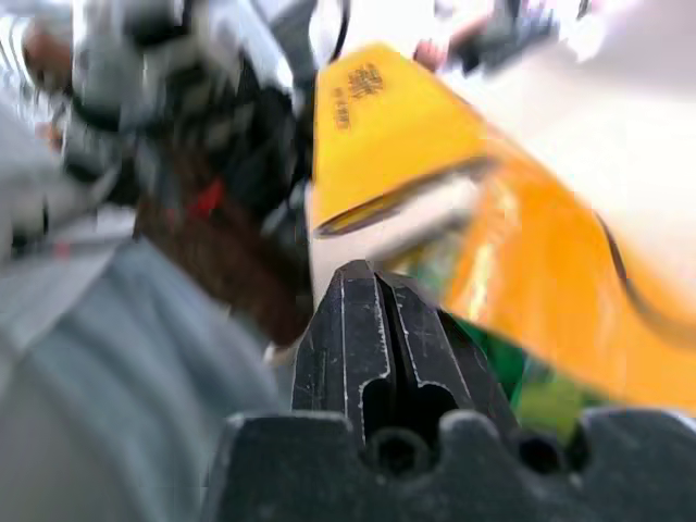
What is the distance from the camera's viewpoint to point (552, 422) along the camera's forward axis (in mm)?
143

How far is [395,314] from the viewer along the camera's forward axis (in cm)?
7.2

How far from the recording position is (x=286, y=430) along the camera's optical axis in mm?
50

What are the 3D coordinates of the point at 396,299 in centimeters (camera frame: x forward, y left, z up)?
(7.4, -0.9, -0.7)

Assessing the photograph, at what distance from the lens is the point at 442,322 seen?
7.2 cm

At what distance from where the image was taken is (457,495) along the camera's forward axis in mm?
48

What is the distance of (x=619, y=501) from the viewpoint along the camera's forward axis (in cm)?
4.7

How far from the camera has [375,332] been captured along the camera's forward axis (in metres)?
0.066

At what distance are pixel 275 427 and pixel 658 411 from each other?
0.048 m

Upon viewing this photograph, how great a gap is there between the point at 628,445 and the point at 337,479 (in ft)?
0.117

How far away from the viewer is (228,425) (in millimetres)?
51

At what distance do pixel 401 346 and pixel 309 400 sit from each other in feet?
0.053

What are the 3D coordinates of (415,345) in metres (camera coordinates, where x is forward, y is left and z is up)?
(0.065, -0.011, -0.013)

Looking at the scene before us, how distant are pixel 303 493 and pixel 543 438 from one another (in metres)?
0.032

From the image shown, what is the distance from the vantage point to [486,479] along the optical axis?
1.97 inches

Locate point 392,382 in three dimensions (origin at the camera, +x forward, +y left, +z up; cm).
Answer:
(6.0, -0.7, -1.7)
